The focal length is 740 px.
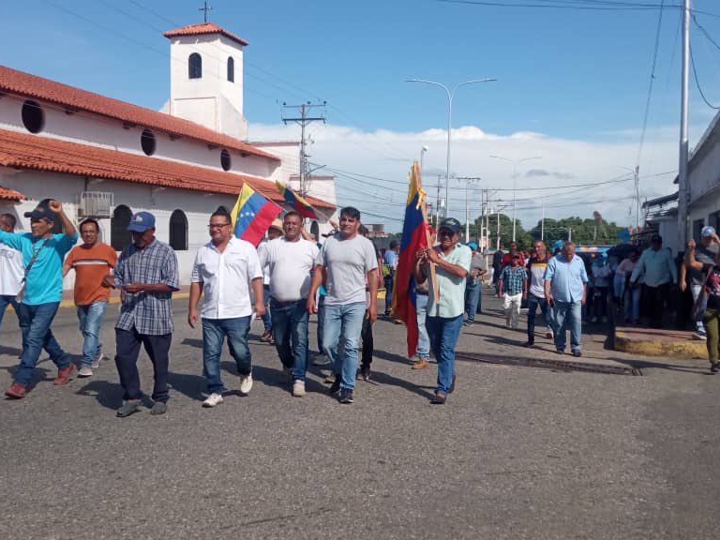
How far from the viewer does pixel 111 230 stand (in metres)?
28.2

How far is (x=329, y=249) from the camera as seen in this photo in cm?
696

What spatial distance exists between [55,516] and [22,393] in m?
3.18

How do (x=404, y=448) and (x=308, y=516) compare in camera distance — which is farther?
(x=404, y=448)

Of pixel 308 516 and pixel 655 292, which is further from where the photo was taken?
pixel 655 292

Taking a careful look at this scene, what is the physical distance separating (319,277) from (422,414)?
63.3 inches

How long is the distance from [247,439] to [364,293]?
1.95 meters

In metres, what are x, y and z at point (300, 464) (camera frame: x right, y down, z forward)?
(-0.40, 1.31, 5.02)

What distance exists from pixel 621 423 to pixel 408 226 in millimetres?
2906

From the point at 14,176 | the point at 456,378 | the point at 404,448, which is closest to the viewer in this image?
the point at 404,448

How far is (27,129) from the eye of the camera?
27.6 metres

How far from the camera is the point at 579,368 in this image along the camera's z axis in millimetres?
9629

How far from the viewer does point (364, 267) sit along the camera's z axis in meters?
6.99

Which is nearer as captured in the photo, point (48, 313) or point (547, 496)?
point (547, 496)

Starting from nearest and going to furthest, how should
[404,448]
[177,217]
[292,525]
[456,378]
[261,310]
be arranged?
[292,525] < [404,448] < [261,310] < [456,378] < [177,217]

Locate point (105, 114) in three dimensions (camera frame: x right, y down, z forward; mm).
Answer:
(-10308, -6290, 30420)

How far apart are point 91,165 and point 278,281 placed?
21844mm

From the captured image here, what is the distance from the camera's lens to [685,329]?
1319cm

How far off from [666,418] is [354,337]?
294 centimetres

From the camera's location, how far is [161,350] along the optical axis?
639 centimetres

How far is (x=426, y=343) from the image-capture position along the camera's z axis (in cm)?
941

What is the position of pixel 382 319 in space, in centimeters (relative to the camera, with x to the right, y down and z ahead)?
(48, 101, 1523)

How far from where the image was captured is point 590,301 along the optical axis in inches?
644
